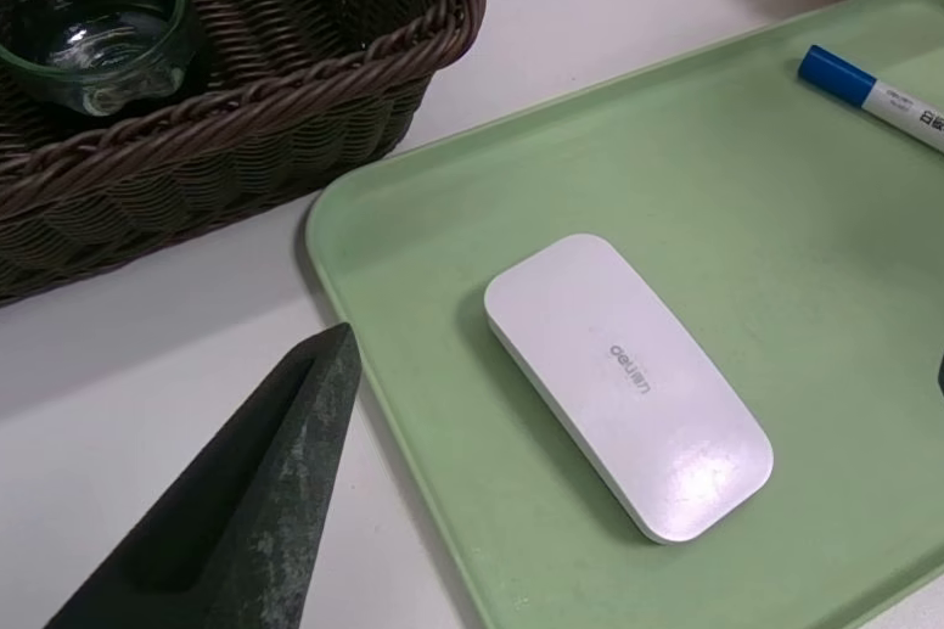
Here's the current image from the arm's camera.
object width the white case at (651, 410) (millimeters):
62
